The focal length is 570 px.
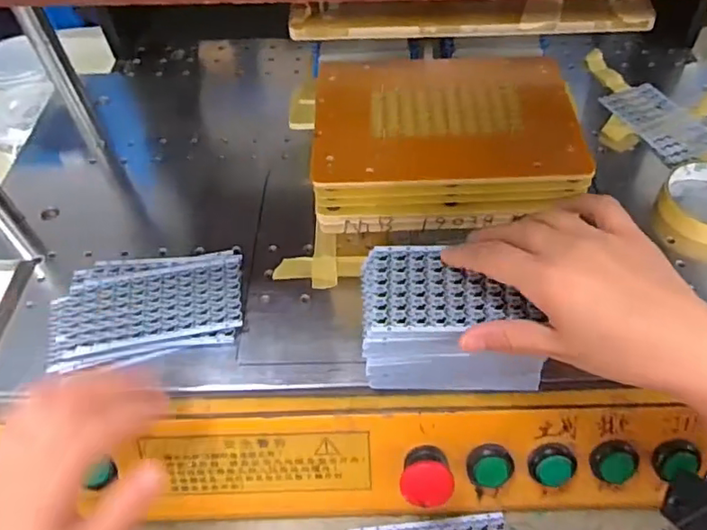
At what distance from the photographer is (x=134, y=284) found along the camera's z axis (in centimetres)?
45.0

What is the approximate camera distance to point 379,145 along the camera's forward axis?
41.9 cm

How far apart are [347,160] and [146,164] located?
41.1 cm

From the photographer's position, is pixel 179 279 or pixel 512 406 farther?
pixel 179 279

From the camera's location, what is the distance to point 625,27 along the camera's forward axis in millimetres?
304

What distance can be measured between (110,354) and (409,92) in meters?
0.296

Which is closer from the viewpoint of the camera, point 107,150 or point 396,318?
point 396,318

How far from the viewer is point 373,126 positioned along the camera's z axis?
0.429 m

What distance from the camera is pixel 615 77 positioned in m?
0.595

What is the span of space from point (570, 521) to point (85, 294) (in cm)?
40.0

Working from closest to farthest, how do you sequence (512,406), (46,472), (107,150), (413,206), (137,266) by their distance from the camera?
(46,472), (512,406), (413,206), (137,266), (107,150)

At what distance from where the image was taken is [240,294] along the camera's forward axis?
44.0 centimetres

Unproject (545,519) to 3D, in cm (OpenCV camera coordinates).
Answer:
(14.2, 18.8, 40.7)

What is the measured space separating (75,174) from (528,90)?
0.488 m

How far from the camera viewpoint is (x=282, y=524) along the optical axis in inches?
16.52

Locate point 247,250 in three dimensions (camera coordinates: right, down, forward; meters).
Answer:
(-0.085, -0.011, 0.473)

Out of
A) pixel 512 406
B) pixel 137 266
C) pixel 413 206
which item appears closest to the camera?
pixel 512 406

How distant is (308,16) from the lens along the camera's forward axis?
31.5cm

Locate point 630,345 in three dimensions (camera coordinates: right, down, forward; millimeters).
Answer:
(137, 40, 272)

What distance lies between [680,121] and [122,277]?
1.742 feet

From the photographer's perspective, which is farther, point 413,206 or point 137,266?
point 137,266

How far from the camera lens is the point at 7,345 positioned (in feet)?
1.448

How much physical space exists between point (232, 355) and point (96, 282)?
0.424 ft
